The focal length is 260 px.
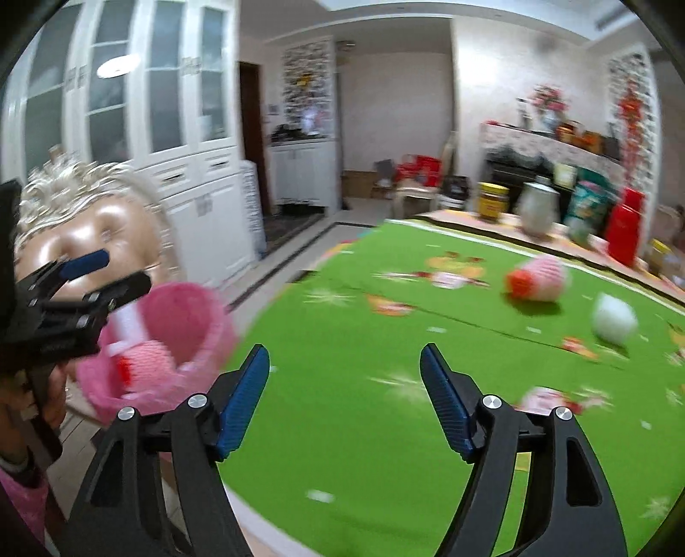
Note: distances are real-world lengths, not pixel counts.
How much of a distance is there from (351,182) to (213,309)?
4011 mm

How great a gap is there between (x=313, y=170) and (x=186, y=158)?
1.95m

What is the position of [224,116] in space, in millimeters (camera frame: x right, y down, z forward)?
(-827, -1151, 1422)

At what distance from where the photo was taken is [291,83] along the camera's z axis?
2.74 m

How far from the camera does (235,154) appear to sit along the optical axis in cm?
162.5

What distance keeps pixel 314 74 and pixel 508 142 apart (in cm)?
246.2

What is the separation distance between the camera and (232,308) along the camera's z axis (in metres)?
1.65

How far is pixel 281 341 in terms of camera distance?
30.6cm

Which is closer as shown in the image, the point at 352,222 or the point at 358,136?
the point at 352,222

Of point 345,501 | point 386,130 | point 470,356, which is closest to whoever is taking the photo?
point 345,501

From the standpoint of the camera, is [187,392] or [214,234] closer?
[187,392]

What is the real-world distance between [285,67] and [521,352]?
3.96 meters

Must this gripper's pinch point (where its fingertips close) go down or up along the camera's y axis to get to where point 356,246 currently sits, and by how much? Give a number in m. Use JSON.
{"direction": "up", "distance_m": 0.110}

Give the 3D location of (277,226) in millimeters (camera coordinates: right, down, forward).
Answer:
(-785, -658, 2964)

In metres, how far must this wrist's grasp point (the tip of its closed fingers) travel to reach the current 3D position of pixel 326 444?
0.12

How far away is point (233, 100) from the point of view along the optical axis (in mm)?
1429

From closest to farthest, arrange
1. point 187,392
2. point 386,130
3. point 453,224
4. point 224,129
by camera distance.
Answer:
point 187,392 < point 453,224 < point 224,129 < point 386,130

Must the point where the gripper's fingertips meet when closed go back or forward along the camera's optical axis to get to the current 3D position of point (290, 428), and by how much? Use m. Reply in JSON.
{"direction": "forward", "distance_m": 0.078}

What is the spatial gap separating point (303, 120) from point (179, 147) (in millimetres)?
2270

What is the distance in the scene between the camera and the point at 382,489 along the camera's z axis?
0.15 metres

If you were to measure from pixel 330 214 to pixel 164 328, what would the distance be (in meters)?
3.06

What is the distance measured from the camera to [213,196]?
1541mm

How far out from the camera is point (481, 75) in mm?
1726

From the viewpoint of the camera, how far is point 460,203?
2.17 m

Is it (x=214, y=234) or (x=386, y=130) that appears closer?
(x=214, y=234)

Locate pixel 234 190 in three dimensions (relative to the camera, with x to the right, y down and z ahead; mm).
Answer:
(-797, -671, 1719)

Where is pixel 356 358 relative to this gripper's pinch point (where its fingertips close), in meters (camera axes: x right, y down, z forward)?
(0.012, 0.046, 0.153)
